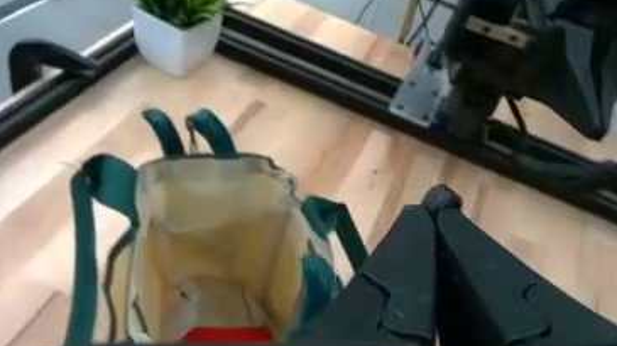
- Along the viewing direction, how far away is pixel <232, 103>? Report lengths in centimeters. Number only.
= 59.1
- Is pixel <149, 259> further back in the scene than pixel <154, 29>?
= no
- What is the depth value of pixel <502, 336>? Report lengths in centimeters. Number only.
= 6.1
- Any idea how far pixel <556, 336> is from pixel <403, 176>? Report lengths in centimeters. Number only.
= 51.3
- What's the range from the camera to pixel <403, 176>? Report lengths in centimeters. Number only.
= 56.5
